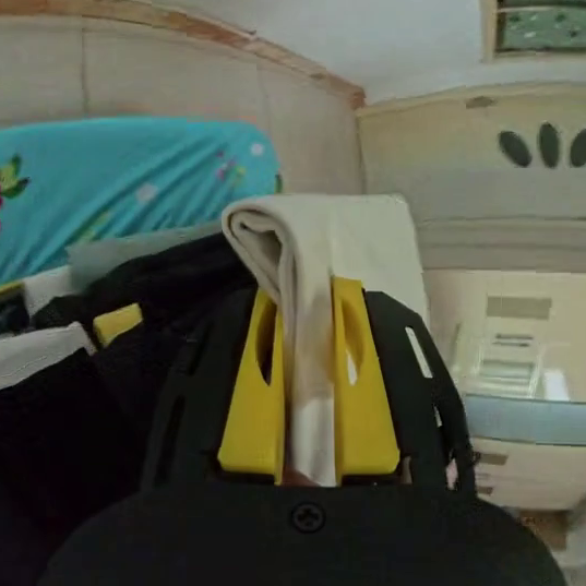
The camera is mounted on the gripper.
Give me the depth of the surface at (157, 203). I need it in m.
About 0.555 m.
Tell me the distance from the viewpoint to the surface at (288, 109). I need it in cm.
Roughly 167.6 cm from the viewpoint.
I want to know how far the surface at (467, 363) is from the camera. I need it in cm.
Depth: 206.6 cm.
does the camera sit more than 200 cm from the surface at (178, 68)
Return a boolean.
false
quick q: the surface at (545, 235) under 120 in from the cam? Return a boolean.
true
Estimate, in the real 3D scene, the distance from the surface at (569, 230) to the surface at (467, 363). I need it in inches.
Estimated: 50.1 in.
